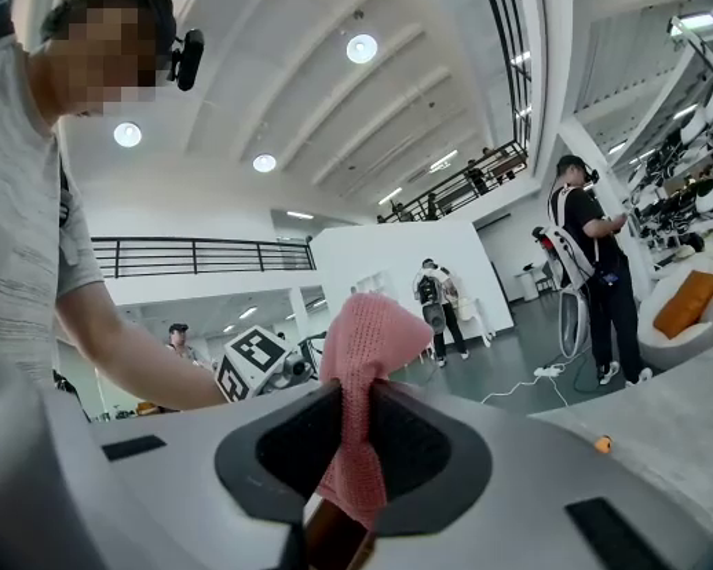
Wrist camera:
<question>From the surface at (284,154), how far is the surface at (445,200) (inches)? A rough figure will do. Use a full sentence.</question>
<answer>The actual distance between the surface at (284,154) and the surface at (445,200) is close to 184in.</answer>
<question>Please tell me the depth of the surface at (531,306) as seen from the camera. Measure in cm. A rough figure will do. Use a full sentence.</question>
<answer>Relative to the camera, the surface at (531,306) sits at a depth of 371cm.</answer>
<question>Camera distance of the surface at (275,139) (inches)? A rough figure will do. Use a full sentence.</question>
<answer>Seen from the camera, the surface at (275,139) lies at a depth of 185in.</answer>
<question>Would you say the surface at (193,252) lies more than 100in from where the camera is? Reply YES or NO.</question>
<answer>YES</answer>
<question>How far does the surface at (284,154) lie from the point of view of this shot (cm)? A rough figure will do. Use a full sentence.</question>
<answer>The surface at (284,154) sits 517cm from the camera.</answer>
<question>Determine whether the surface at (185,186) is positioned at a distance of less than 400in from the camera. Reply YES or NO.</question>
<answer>YES</answer>
